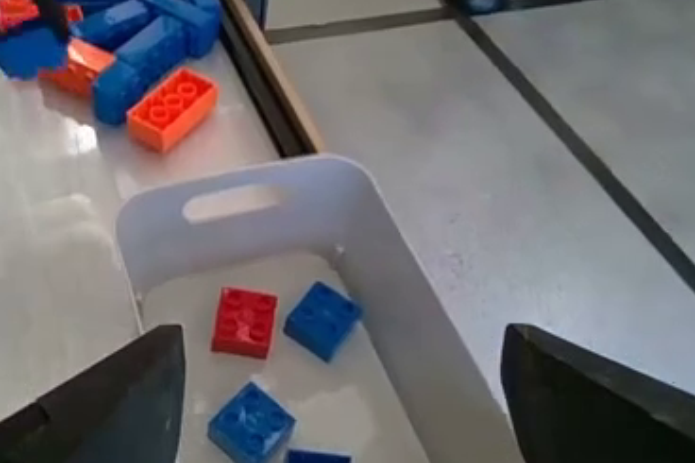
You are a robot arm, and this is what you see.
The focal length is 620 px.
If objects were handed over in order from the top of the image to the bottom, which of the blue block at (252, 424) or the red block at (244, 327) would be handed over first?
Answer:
The red block
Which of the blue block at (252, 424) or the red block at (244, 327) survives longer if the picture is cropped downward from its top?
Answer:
The blue block
